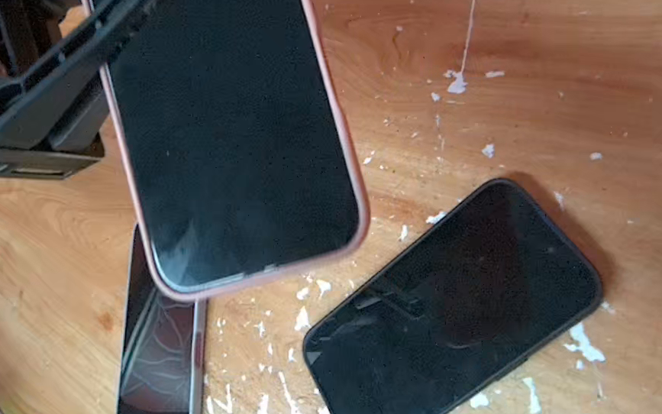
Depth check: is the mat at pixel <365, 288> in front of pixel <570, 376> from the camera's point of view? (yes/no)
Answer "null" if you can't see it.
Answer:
null
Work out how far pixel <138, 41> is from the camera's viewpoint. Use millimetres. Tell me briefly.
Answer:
163 millimetres from the camera.
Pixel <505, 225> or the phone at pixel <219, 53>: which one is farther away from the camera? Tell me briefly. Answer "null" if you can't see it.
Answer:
I think pixel <505, 225>.
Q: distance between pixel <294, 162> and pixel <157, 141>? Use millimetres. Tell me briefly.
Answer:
Approximately 47 millimetres.
